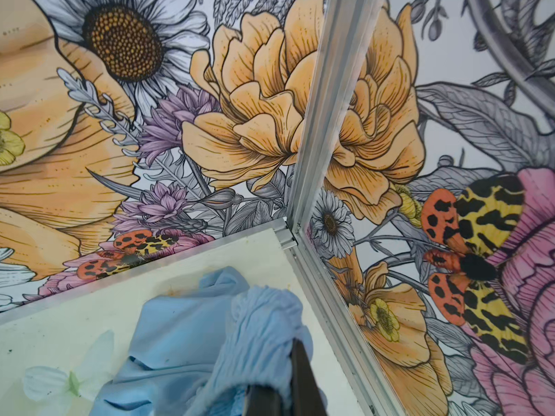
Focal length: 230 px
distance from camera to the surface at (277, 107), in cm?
31.2 cm
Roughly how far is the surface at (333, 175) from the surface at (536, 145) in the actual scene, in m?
0.236 m
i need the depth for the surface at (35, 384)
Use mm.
298 mm
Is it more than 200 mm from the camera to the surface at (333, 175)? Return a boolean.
true
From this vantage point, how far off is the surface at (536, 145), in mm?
153 mm
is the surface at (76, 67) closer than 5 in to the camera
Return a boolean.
false
